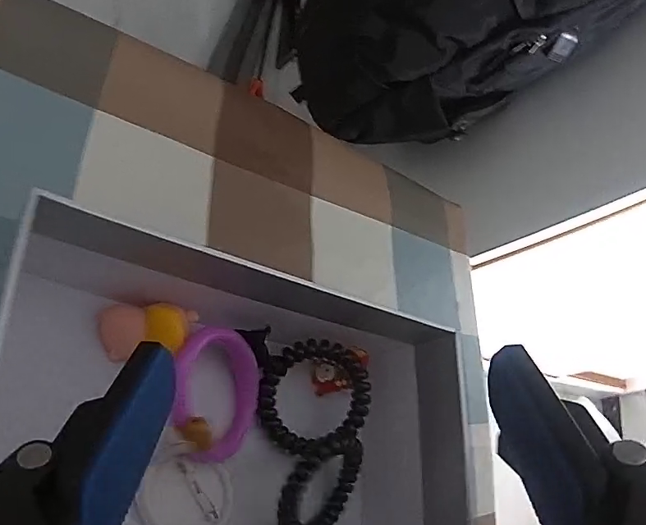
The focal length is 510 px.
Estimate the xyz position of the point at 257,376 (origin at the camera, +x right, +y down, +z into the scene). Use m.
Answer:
(-0.027, 0.047, 0.204)

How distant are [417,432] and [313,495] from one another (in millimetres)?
55

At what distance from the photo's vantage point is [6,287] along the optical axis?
10.2 cm

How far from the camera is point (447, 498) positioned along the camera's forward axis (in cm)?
19.6

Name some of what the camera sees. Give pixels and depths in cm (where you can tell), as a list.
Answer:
- grey box (247, 273): 16.0 cm
- white hoop (183, 503)

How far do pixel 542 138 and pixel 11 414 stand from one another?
48.6cm

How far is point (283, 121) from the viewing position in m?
0.281

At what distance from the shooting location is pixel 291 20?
37.70 inches

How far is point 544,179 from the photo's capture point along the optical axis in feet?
1.473

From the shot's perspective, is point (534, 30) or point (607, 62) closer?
point (534, 30)

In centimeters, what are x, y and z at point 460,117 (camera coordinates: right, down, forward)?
(13.0, -13.6, 45.4)

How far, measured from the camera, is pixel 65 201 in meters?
0.119

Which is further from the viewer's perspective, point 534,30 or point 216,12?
point 216,12

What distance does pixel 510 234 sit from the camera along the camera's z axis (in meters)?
0.468

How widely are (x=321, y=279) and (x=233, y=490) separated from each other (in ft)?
0.390

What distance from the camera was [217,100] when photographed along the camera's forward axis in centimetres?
25.2

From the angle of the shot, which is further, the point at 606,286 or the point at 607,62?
the point at 606,286

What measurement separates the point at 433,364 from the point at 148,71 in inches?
7.69
